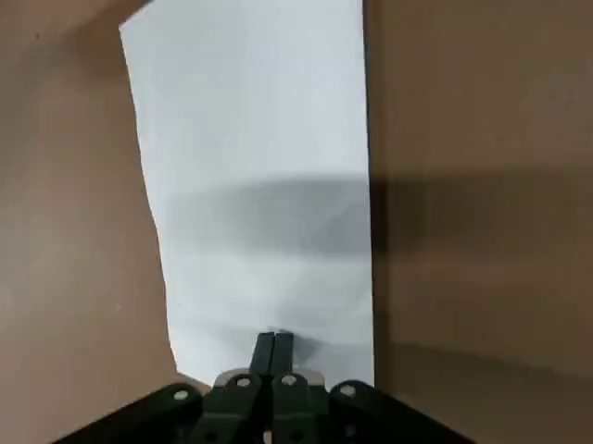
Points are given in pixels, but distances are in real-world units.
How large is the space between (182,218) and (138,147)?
5.9 centimetres

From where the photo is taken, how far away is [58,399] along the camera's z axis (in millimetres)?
364

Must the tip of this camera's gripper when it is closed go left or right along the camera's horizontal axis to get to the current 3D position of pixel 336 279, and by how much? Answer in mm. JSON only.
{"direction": "right", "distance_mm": 25}

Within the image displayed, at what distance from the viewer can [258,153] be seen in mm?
168

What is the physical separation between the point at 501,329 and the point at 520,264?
0.025 metres

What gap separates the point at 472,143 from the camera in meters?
0.121

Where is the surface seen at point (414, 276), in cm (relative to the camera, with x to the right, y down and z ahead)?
(4.5, 2.0, 13.9)

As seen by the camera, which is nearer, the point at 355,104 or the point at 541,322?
the point at 541,322

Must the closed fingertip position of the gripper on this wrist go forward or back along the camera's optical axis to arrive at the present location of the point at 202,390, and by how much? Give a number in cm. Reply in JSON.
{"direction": "forward", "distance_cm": 6.9}

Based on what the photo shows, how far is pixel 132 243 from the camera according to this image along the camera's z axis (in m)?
0.245

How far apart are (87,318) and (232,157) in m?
0.222

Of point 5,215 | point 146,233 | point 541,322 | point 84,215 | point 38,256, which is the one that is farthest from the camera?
point 5,215

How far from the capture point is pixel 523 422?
0.409ft

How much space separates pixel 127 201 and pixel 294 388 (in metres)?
0.189

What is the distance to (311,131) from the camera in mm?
151

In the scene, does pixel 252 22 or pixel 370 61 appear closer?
pixel 370 61

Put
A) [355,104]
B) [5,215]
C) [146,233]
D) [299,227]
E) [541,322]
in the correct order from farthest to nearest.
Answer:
[5,215], [146,233], [299,227], [355,104], [541,322]

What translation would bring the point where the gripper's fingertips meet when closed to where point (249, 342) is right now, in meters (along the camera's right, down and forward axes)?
(-0.017, 0.009, 0.036)

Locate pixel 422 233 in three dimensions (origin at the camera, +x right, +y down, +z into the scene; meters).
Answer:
(0.047, 0.004, 0.135)

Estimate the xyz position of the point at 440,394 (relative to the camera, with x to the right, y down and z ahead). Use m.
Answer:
(0.056, 0.067, 0.140)

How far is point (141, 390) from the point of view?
10.63 inches

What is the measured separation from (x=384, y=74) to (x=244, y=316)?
0.135 m

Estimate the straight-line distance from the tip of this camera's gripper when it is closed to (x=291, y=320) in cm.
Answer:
2.0

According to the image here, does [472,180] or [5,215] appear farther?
[5,215]

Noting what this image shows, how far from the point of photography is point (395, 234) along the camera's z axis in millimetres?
140

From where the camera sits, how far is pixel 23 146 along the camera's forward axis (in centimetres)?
32.5
